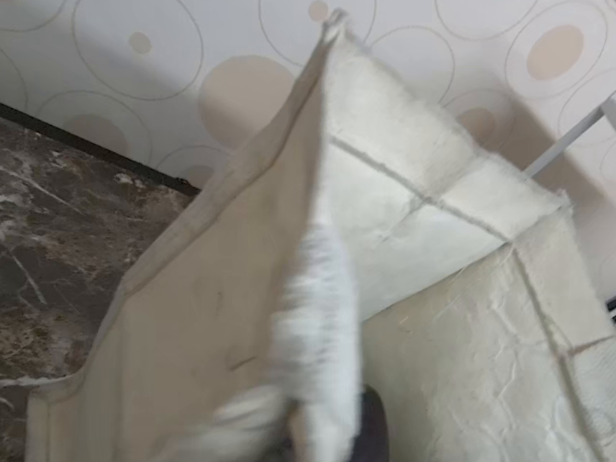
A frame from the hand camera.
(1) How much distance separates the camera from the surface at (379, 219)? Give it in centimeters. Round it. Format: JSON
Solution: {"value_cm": 18}
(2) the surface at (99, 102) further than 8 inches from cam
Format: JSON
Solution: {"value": true}
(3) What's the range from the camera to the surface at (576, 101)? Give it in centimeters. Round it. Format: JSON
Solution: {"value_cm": 54}
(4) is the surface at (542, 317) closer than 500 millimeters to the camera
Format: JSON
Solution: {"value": true}
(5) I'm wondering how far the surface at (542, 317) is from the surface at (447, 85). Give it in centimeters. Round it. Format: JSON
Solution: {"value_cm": 35}
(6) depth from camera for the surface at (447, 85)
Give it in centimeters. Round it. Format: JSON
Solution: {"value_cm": 51}
